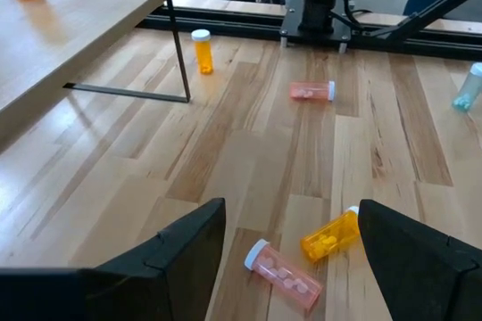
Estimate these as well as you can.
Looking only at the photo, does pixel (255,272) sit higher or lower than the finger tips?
Lower.
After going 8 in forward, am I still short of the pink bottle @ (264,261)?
No.
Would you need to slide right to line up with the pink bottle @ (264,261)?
No.
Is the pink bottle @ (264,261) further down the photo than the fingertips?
Yes.
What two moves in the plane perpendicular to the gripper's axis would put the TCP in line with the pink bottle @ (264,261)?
0.6 in left and 4.0 in down.
